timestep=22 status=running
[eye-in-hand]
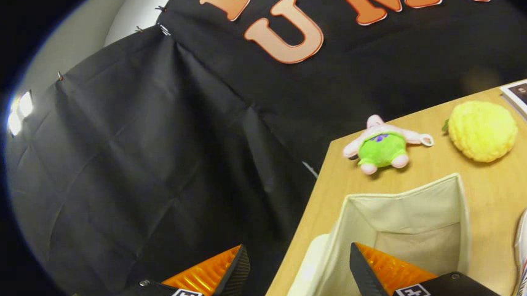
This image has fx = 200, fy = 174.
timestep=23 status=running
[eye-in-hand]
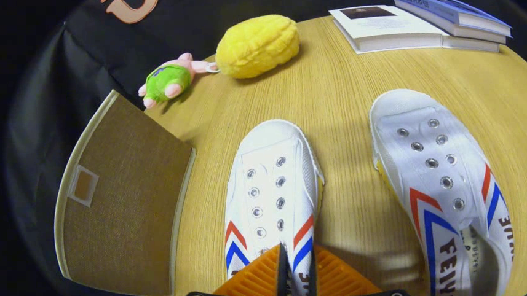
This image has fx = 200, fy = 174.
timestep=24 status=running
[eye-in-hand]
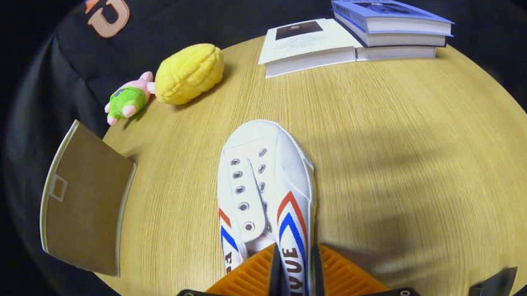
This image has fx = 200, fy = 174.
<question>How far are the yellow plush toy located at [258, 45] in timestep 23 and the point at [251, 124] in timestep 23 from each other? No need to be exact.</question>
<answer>14 centimetres</answer>
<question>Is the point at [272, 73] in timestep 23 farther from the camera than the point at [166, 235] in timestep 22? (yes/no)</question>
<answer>no</answer>
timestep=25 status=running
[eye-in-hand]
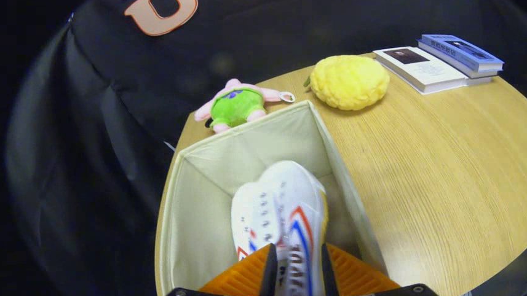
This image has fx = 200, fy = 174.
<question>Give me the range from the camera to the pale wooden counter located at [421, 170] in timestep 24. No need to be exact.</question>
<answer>15 centimetres</answer>
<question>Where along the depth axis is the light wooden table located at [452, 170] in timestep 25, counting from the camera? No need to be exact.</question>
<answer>22 centimetres</answer>
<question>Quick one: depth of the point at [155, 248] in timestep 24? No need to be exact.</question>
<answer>21 centimetres</answer>
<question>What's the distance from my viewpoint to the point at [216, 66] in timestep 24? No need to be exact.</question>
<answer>36 centimetres</answer>
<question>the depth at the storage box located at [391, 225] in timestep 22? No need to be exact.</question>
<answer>27 centimetres</answer>
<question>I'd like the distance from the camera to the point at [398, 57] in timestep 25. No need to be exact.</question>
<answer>45 centimetres</answer>
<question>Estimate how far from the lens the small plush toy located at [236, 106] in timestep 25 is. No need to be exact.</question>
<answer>44 centimetres</answer>
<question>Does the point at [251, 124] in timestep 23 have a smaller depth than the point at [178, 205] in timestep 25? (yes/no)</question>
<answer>no</answer>
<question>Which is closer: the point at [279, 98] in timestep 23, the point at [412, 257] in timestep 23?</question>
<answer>the point at [412, 257] in timestep 23</answer>
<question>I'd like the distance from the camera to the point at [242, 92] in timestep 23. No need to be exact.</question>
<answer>34 centimetres</answer>
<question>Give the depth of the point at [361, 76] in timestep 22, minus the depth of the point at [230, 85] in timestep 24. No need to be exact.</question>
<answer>26 centimetres</answer>
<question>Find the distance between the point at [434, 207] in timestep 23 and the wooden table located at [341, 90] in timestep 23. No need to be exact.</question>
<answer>20 centimetres</answer>
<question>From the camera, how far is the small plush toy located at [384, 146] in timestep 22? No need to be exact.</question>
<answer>42 centimetres</answer>
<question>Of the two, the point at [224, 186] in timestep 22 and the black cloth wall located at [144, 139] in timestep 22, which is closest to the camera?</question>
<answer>the black cloth wall located at [144, 139] in timestep 22</answer>
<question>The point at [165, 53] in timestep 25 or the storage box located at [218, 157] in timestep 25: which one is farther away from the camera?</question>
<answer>the point at [165, 53] in timestep 25</answer>
